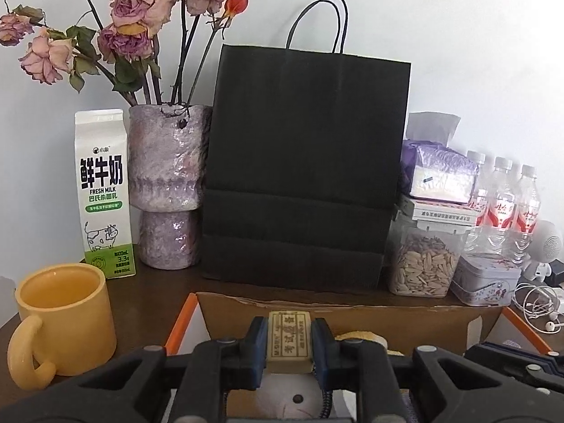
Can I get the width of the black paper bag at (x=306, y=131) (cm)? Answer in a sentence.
The estimated width of the black paper bag at (x=306, y=131) is 25.0 centimeters.
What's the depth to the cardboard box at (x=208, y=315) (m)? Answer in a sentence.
The distance from the camera to the cardboard box at (x=208, y=315) is 0.302 meters.
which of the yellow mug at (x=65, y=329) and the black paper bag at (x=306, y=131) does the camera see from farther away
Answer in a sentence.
Comparing how far the yellow mug at (x=65, y=329) and the black paper bag at (x=306, y=131) are from the camera, the farther is the black paper bag.
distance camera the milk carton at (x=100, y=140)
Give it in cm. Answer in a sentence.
The distance from the camera to the milk carton at (x=100, y=140) is 37.0 centimeters.
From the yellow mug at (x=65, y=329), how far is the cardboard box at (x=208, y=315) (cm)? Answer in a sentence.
The 3D distance between the yellow mug at (x=65, y=329) and the cardboard box at (x=208, y=315) comes to 13.4 centimeters.
